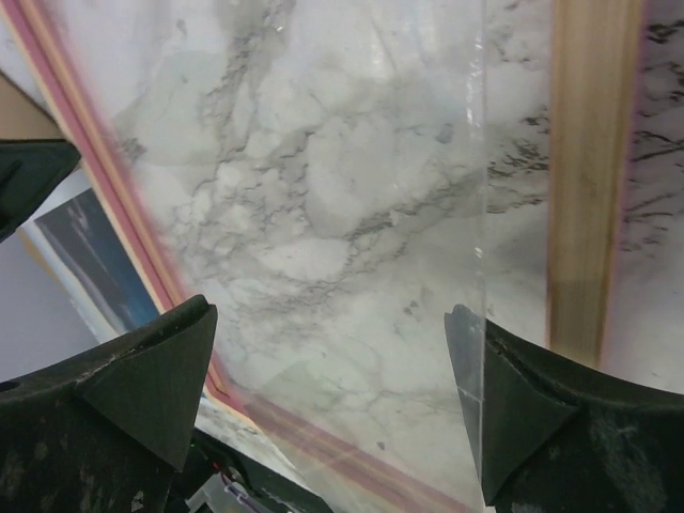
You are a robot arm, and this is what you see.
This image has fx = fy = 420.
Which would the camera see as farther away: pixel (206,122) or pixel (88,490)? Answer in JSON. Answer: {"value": "pixel (206,122)"}
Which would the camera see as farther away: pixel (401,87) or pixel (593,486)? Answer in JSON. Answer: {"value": "pixel (401,87)"}
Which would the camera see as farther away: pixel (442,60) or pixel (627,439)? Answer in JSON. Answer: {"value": "pixel (442,60)"}
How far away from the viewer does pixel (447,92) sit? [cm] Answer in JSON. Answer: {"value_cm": 13.5}
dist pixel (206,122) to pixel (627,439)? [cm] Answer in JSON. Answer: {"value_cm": 22.1}
